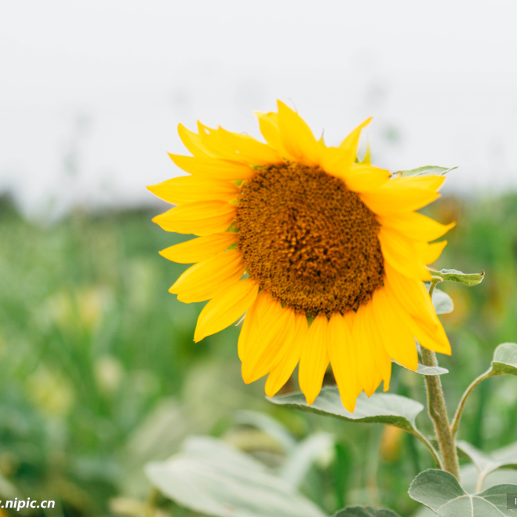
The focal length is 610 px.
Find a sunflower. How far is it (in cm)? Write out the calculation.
Pixel: (304, 255)
Edge pixels: (180, 135), (416, 358)
Span in the image = √((416 − 180)² + (358 − 135)²) = 325 px
Real span ≈ 17.0 cm
Distance = focal length × real span / span in the image = 610 × 17.0 / 325 = 31.9 cm
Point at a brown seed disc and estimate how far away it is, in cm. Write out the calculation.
Pixel: (309, 238)
Edge pixels: (253, 177), (365, 301)
Span in the image = √((365 − 253)² + (301 − 177)²) = 167 px
Real span ≈ 8.8 cm
Distance = focal length × real span / span in the image = 610 × 8.8 / 167 = 32.1 cm
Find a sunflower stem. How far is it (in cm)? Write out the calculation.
Pixel: (439, 415)
Edge pixels: (431, 283), (457, 479)
Span in the image = √((457 − 431)² + (479 − 283)²) = 198 px
Real span ≈ 10.1 cm
Distance = focal length × real span / span in the image = 610 × 10.1 / 198 = 31.1 cm
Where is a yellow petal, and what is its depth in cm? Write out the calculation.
Pixel: (344, 359)
Edge pixels: (334, 313), (352, 411)
Span in the image = √((352 − 334)² + (411 − 313)²) = 100 px
Real span ≈ 5.2 cm
Distance = focal length × real span / span in the image = 610 × 5.2 / 100 = 31.7 cm
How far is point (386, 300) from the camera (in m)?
0.315
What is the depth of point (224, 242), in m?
0.343
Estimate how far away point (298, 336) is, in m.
0.339
